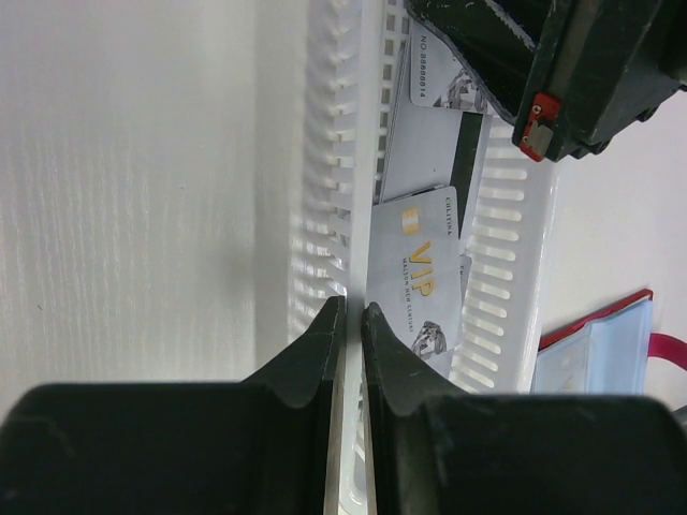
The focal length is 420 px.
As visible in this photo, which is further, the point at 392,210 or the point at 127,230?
the point at 392,210

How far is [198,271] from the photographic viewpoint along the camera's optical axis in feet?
0.514

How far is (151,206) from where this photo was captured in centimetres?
14.5

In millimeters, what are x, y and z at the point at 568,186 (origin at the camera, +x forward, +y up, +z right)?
(252, 44, 133)

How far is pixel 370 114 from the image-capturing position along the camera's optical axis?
0.137 m

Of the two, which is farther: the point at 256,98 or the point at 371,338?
the point at 256,98

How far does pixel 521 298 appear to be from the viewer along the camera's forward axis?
0.204 metres

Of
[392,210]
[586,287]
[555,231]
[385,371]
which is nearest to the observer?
[385,371]

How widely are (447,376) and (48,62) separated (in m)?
0.219

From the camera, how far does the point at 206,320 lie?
0.162 m

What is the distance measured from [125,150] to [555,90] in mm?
129

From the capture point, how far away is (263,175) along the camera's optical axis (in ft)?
0.529

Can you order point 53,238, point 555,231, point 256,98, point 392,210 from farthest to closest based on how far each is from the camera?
point 555,231 > point 392,210 > point 256,98 > point 53,238

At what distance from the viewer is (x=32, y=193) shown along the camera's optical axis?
12.8 centimetres

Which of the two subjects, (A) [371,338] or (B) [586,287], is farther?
(B) [586,287]

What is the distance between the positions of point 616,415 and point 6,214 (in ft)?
0.518

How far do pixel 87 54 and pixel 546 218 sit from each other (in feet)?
0.623

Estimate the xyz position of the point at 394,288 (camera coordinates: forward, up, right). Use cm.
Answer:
(19.5, -1.4, 2.1)

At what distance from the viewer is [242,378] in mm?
174

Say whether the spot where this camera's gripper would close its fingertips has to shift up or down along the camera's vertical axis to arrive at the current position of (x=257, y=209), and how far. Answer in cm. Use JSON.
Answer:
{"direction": "up", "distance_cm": 3.8}

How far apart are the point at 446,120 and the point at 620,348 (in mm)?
239

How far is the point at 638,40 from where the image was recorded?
82mm

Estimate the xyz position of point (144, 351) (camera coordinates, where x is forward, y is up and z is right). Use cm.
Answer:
(15.3, -3.4, -7.5)

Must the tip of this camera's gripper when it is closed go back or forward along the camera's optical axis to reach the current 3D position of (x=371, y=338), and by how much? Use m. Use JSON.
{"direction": "back", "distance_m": 0.044}

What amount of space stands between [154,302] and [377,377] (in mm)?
104

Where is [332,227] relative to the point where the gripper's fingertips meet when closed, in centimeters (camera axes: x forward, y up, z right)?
(2.3, 3.2, -0.8)

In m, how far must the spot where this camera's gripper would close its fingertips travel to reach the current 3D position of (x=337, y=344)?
0.046
